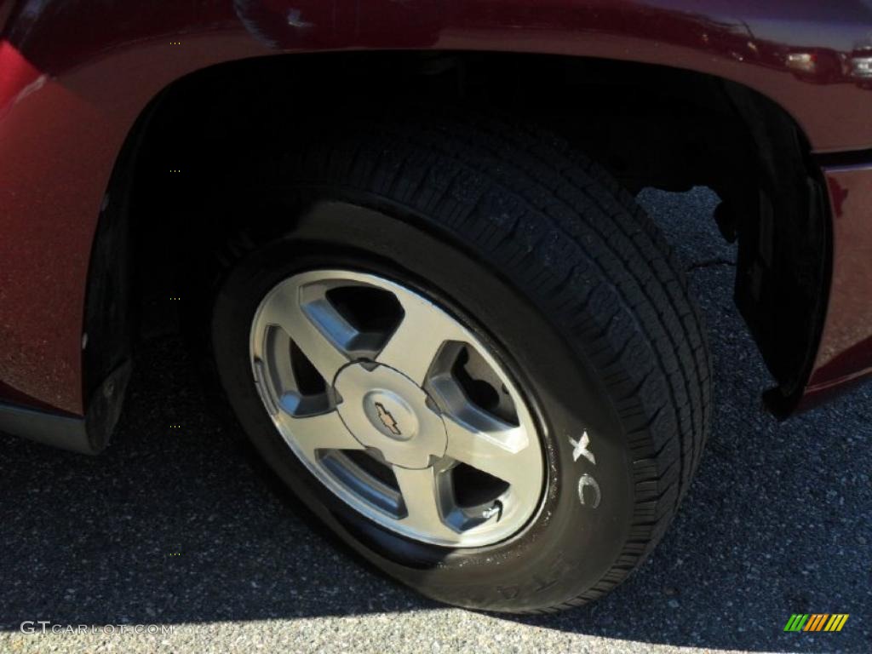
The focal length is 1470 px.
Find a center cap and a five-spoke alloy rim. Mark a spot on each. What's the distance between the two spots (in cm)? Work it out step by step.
Center cap: at (390, 414), depth ≈ 195.9 cm
Five-spoke alloy rim: at (397, 408), depth ≈ 194.7 cm
Offset across the image ≈ 1.3 cm
Depth offset = 195.9 − 194.7 = 1.2 cm
Straight-line distance = √(offset across the image² + depth offset²) = √(1.3² + 1.2²) = 1.8 cm
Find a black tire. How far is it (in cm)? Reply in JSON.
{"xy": [522, 303], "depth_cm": 175.6}
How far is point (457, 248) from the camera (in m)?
1.751
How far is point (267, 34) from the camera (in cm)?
162.1
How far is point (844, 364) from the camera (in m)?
1.843
